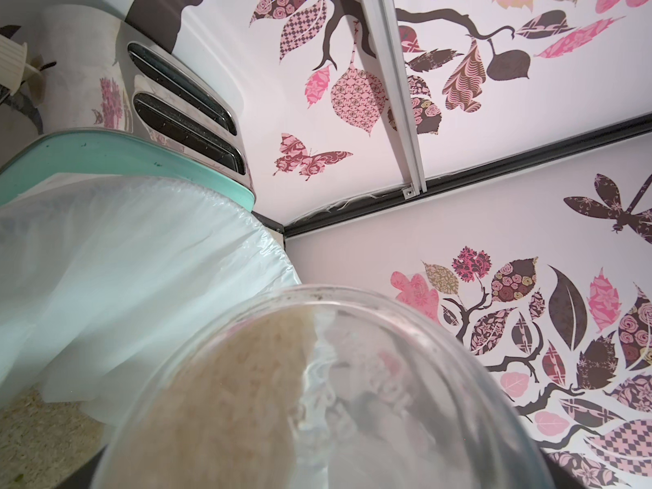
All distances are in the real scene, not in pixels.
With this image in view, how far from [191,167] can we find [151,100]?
0.068 meters

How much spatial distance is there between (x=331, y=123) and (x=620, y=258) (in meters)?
0.678

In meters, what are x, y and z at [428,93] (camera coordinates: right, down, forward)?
(0.177, -0.248, 0.473)

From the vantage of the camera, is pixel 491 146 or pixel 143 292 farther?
pixel 491 146

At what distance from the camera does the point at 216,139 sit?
0.338 metres

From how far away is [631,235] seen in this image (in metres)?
0.611

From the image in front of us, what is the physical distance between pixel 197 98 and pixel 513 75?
501 millimetres

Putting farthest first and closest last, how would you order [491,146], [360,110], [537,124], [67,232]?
[491,146] → [537,124] → [360,110] → [67,232]

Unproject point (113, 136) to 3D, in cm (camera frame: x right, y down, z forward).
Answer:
(-17.7, -8.5, 21.8)

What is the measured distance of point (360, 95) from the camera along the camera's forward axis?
0.456m

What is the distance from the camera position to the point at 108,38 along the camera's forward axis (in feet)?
0.786

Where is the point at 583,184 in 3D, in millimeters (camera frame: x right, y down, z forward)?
(609, -134, 661)

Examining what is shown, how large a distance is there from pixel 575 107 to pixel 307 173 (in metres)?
0.572

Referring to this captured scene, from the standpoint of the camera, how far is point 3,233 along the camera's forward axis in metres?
0.084

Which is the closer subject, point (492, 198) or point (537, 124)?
point (537, 124)

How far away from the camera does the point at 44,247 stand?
9.8cm

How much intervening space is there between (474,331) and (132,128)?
76.3 centimetres

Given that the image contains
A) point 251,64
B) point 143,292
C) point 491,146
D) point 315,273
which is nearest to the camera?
point 143,292

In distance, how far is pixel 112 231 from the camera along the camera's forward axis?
0.414ft

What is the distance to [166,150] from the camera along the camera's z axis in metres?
0.254

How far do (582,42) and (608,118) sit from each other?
1.023 ft

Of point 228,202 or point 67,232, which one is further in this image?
point 228,202

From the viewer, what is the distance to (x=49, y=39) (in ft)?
0.719
